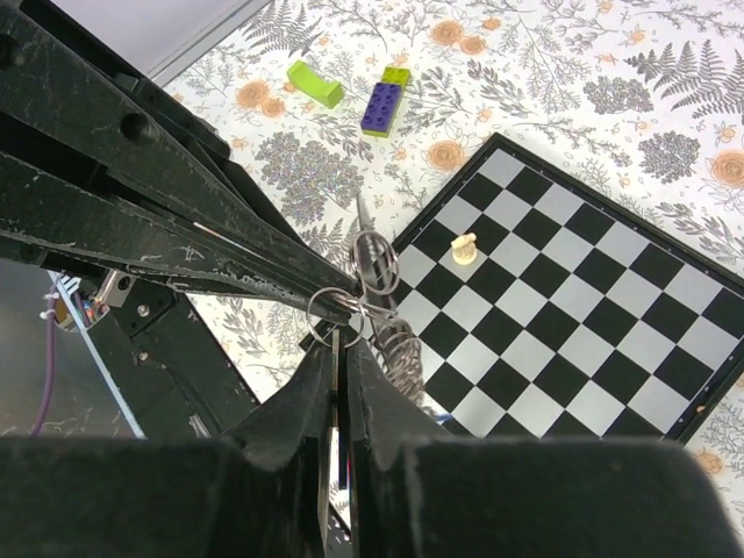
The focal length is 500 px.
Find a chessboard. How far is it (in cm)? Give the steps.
Pixel: (593, 331)
Endpoints: (397, 236), (703, 418)
Size in the image = sqrt((703 - 397)^2 + (418 - 236)^2) = 356 px
Physical size ≈ 31.6 cm
Depth = focal length * physical size / size in the image = 500 * 31.6 / 356 = 44.4 cm
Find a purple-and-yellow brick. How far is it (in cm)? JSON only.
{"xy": [387, 92], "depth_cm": 60.3}
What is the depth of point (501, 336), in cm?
47.5
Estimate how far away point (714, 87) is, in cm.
53.2
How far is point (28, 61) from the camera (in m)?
0.11
